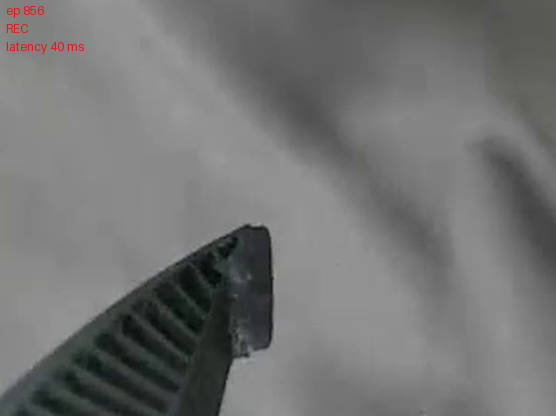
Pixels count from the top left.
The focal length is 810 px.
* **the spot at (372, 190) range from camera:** 163 mm
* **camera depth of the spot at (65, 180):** 177 mm
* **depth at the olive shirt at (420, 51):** 152 mm
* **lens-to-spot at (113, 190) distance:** 175 mm
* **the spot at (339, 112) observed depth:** 159 mm
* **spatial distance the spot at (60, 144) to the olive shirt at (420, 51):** 78 mm
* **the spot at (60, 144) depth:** 174 mm
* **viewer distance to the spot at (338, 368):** 179 mm
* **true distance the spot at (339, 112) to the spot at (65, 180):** 61 mm
